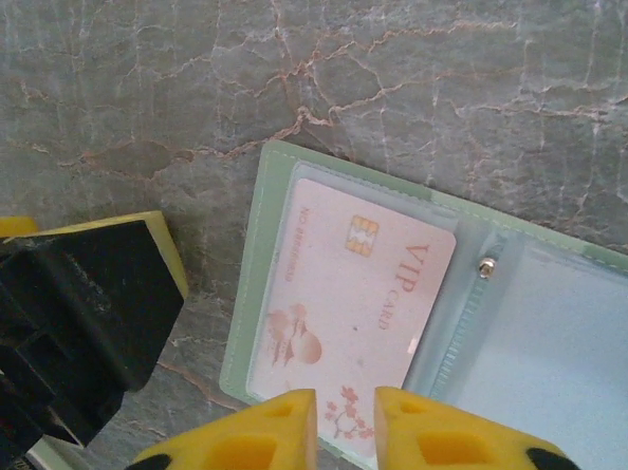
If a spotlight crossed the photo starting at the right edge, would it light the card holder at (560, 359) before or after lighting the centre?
before
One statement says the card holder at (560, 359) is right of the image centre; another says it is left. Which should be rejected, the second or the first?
the second
